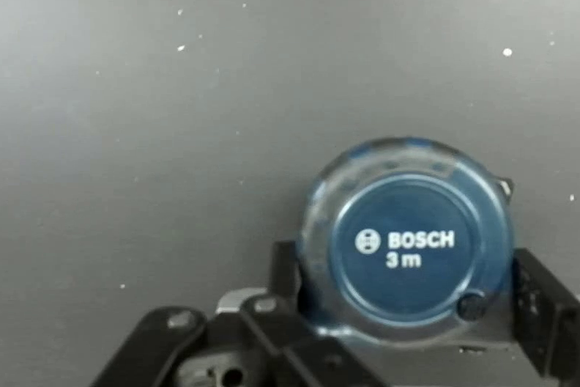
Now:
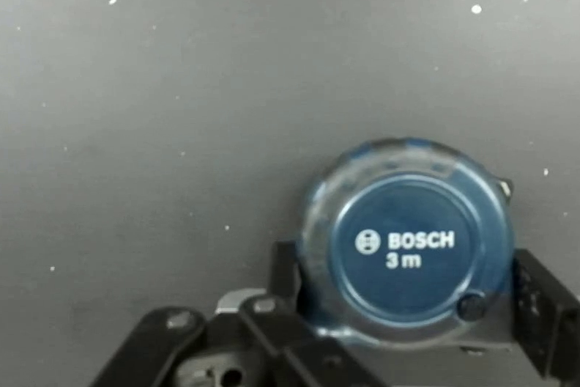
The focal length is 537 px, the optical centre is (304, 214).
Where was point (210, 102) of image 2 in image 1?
[266, 136]
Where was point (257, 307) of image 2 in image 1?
on the gripper
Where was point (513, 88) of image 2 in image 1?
[541, 122]
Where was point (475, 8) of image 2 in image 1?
[505, 51]
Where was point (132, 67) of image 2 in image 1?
[197, 105]
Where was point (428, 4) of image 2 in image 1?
[462, 48]
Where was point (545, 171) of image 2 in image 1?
[571, 197]
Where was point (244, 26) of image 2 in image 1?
[298, 68]
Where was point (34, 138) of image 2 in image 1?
[108, 169]
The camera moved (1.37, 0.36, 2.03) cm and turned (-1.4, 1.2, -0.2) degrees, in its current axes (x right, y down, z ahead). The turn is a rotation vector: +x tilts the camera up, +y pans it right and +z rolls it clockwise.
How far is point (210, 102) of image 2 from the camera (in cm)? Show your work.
Same point in image 1: (266, 136)
Lens distortion: small
Without the rotation = (266, 136) rotated by (1.4, -1.2, 0.2) degrees = (255, 122)
Shift in x = 255 - 210 = 45 px
Pixels from centre = 255 - 304 = -49 px
Depth = (focal length × move right - pixels from centre × move ahead) / shift = (537 × 1.37 - (-49) × 2.03) / 45 = (735.69 - (-99.47)) / 45 = 835.16 / 45 = 18.6 cm
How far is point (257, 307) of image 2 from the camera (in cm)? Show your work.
Same point in image 1: it moves with the camera, so can't triangulate
Depth by eye ≈ 12.1 cm
